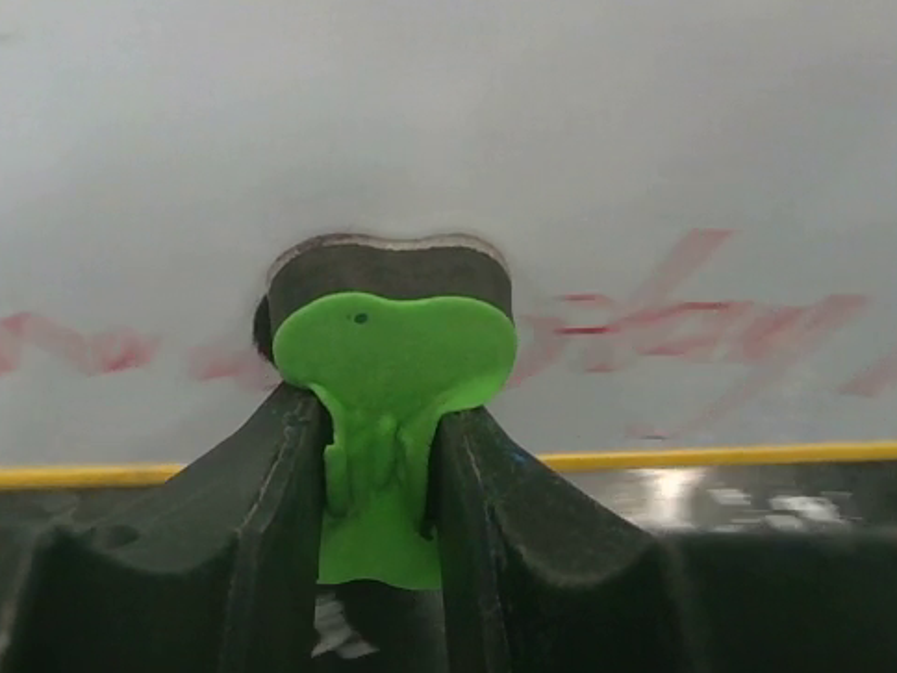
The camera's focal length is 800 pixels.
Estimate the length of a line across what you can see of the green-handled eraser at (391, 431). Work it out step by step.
Real span ≈ 6.1 cm
Edge pixels: (391, 241), (391, 584)
Span in pixels = 584 - 241 = 343 px
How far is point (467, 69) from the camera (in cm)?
11.7
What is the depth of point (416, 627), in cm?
17.4
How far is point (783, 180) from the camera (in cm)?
13.2
